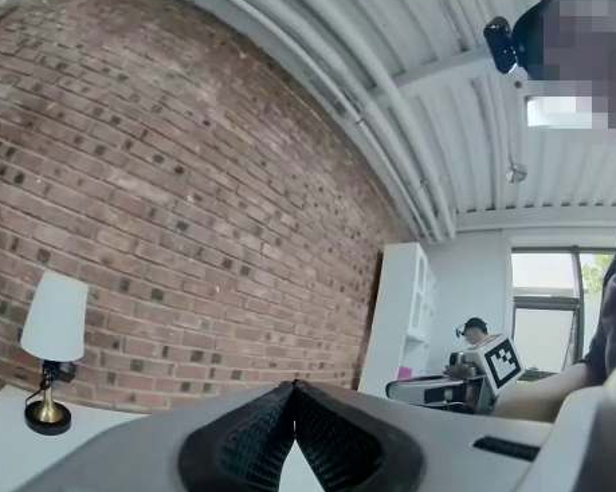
range to the surface at (x=312, y=280) = 102 cm.
the surface at (x=312, y=280) / the surface at (x=361, y=138) distance = 115 cm.
depth of the surface at (x=361, y=138) = 148 cm.
Euclidean distance the surface at (x=411, y=192) to the surface at (x=261, y=326) = 179 cm.
nearer to lens (the surface at (x=285, y=235) / the surface at (x=411, y=192)) = The surface at (x=285, y=235).
